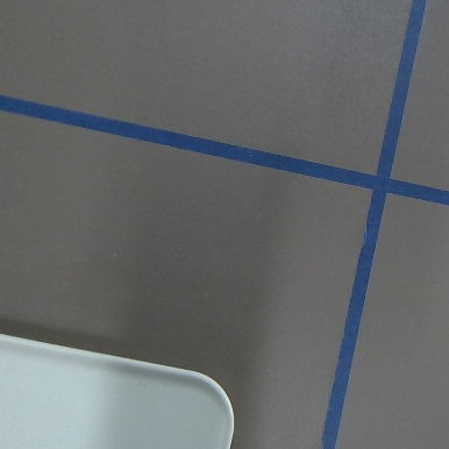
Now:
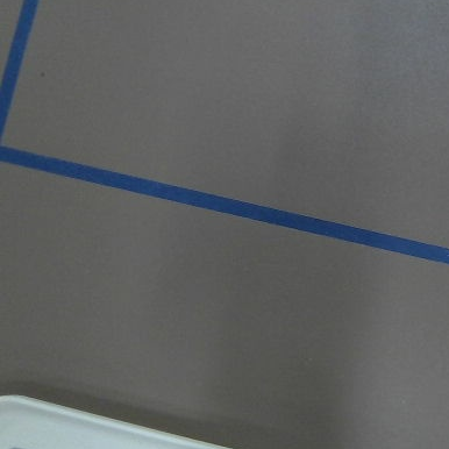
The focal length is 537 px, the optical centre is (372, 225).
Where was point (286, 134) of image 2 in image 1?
[93, 40]
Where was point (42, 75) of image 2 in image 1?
out of view
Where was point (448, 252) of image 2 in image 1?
[251, 152]
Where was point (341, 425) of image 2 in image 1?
[146, 315]
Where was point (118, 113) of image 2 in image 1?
out of view
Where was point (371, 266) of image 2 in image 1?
[176, 165]
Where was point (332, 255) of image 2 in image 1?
[137, 154]
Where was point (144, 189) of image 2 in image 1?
out of view
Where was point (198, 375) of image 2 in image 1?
out of view
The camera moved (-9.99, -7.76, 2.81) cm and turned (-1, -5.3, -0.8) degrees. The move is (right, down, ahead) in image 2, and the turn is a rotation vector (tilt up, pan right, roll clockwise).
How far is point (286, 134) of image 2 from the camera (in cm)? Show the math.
Match in image 1: (93, 40)
Lens distortion: small
Without the rotation = (93, 40) rotated by (1, 5.3, 0.8) degrees = (154, 34)
Parallax in x = 154 - 286 = -132 px
Pixels from centre = 154 - 372 = -218 px
Depth = (focal length · move right - pixels from centre · move ahead) / parallax = (537 · (-9.99) - (-218) · 2.81) / (-132) = (-5364.63 - (-612.58)) / (-132) = -4752.05 / (-132) = 36.0 cm
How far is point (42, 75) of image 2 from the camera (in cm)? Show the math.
Match in image 1: out of view, so can't triangulate
Depth by eye ≈ 35.8 cm
